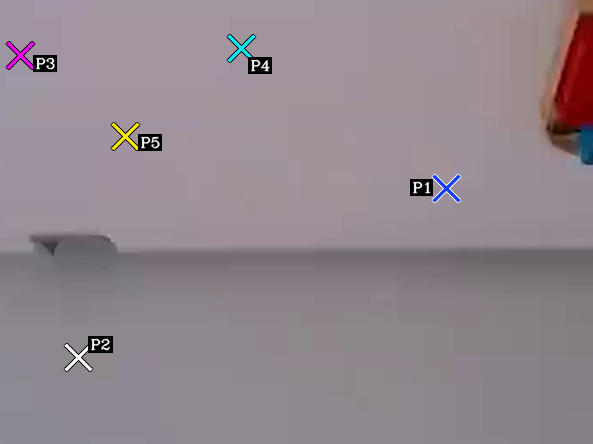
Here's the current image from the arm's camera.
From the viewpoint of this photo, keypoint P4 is 14.6 inches away.
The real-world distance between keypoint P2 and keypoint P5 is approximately 8.8 inches.
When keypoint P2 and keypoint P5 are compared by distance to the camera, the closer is keypoint P5.
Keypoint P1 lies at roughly 18.9 inches from the camera.
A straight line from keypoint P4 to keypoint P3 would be 4.9 inches long.
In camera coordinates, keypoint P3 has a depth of 15.2 inches.
